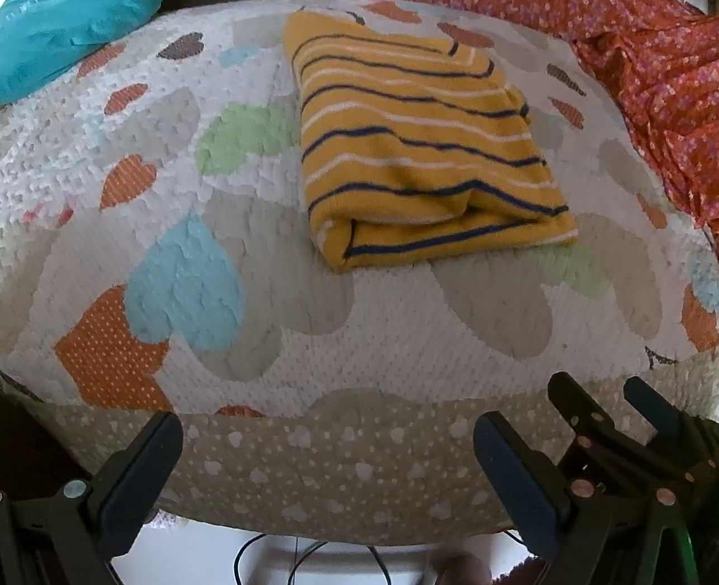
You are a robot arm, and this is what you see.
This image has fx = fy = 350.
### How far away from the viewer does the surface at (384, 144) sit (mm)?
199

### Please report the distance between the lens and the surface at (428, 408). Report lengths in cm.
19

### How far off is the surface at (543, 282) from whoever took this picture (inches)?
9

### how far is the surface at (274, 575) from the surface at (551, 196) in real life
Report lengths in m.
0.60

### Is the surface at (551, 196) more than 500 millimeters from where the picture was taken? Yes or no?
No

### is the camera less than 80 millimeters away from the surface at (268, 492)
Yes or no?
No

